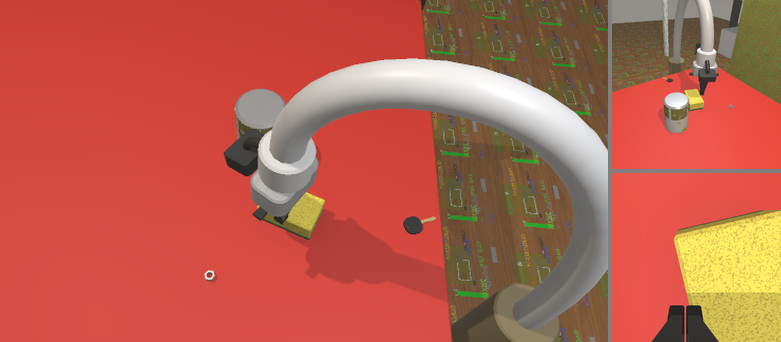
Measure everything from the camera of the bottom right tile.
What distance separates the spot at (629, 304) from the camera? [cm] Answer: 14.9 centimetres.
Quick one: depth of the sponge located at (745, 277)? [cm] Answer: 11.2 centimetres.
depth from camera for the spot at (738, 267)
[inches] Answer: 4.4 inches.
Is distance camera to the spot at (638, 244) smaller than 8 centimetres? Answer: No.
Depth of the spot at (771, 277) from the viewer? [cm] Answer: 11.3 centimetres.
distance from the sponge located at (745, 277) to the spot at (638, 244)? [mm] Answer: 69 millimetres.
